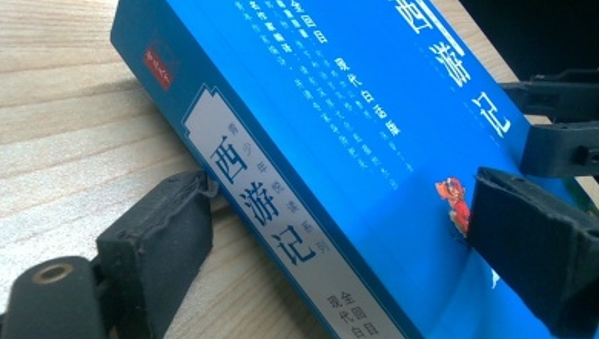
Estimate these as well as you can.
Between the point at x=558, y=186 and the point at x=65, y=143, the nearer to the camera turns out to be the point at x=65, y=143.
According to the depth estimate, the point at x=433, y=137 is 11 centimeters from the camera.
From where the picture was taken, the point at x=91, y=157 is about 10 centimeters away.
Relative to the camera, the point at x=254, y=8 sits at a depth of 9 centimeters.
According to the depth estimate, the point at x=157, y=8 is 8 centimeters from the camera.
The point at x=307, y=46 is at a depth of 9 centimeters.
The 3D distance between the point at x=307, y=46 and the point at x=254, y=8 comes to 2 centimeters.
